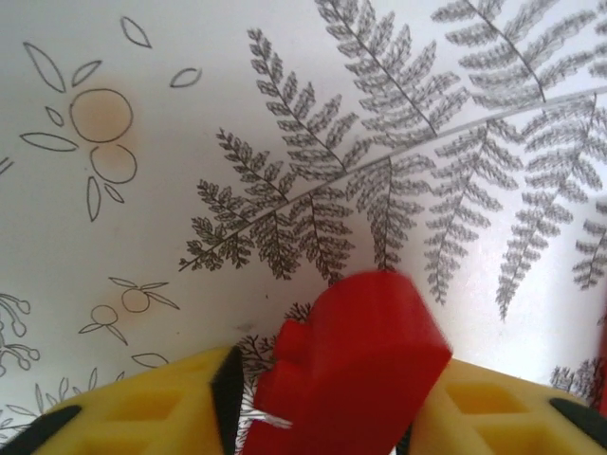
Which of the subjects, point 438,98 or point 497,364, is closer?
point 438,98

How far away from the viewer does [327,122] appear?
8.0 centimetres

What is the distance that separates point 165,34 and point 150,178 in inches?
1.17

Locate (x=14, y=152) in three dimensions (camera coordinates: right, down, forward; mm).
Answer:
(-63, -16, 78)

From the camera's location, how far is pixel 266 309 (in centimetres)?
9.3

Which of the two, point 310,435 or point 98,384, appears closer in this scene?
point 310,435

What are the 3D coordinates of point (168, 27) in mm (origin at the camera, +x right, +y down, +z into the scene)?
(-27, -40, 73)

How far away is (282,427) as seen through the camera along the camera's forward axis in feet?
0.255

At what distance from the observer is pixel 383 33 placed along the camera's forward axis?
0.246ft

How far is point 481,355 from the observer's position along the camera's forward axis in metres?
0.101

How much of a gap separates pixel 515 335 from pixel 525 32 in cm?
7.4

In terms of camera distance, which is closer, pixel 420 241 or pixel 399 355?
pixel 399 355

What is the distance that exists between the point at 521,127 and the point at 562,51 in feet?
0.055

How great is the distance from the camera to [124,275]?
0.088 m

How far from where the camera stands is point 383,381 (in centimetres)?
6.9

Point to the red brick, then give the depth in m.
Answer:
[351,370], 0.068 m

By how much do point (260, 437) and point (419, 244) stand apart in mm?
57

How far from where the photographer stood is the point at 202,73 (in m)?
0.076
